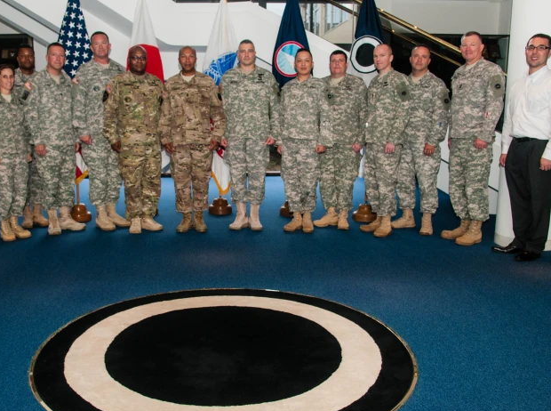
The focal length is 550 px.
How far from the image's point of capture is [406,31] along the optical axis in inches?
278

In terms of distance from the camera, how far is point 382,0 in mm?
9671

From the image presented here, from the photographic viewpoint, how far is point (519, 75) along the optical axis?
450cm

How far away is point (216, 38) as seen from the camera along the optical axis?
21.4 feet

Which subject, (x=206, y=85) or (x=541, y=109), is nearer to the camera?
(x=541, y=109)

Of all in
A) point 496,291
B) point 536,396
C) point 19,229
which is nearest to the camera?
point 536,396

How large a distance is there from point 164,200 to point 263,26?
2.60 meters

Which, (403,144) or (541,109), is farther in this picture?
(403,144)

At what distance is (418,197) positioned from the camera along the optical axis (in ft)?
23.3

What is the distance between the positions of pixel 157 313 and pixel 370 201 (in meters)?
2.78

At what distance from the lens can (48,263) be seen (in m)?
3.99

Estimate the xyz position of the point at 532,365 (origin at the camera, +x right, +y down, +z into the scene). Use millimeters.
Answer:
(1151, 715, 2486)

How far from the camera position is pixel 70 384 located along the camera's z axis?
2215mm

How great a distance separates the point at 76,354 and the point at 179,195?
261cm

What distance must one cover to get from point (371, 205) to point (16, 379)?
12.6ft

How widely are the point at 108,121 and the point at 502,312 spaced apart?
3453 mm

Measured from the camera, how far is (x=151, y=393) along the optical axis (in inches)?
84.4

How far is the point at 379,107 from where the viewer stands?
491 cm

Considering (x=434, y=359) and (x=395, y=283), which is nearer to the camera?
(x=434, y=359)

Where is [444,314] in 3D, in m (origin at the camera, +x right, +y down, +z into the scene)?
(0.95, 0.61, 3.09)

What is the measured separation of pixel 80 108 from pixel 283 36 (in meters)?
2.58

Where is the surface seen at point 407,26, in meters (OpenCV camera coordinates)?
(1.56, -2.13, 6.57)

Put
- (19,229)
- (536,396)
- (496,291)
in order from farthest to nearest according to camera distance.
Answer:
(19,229) → (496,291) → (536,396)
